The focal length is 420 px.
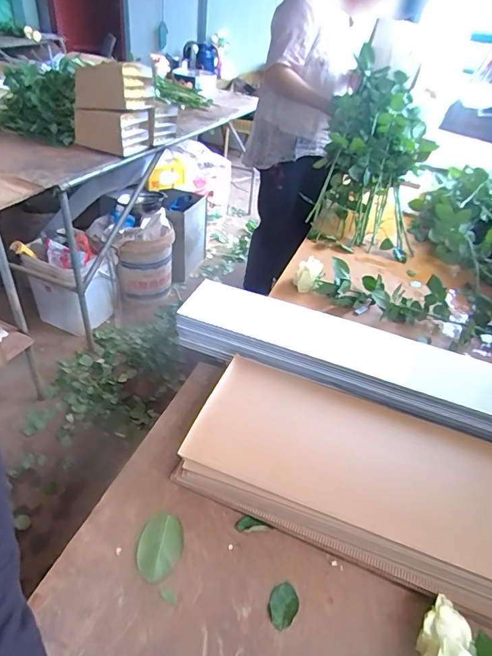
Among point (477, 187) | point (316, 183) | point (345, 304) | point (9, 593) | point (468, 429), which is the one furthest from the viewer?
point (316, 183)

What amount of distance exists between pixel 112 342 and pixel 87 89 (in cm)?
91.8

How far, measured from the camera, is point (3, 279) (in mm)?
1195

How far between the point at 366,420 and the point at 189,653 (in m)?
0.358

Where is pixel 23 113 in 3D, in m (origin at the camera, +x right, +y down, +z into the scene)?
(-0.738, -0.710, 1.392)

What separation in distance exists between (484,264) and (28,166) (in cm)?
134.5

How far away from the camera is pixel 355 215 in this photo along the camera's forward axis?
1174 mm

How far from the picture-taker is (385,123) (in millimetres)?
1212

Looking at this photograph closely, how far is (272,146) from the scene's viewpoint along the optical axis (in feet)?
4.999

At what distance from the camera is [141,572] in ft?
1.546

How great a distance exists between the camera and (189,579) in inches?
18.60

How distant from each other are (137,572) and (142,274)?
1498 millimetres

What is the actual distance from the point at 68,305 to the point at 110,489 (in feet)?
4.267

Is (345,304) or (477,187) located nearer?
(345,304)

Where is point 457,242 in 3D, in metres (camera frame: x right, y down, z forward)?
(0.560, -0.225, 1.123)

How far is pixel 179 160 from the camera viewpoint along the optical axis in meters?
2.156

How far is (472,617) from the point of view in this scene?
47.4 cm

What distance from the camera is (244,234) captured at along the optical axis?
255.4 cm

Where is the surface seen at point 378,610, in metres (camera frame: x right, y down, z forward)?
(0.150, 0.320, 0.474)

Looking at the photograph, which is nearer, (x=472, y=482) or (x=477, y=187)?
(x=472, y=482)

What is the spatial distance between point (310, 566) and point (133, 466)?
267 millimetres

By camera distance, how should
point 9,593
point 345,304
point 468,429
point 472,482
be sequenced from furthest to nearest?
point 345,304 > point 468,429 > point 472,482 > point 9,593

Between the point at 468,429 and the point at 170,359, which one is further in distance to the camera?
the point at 170,359
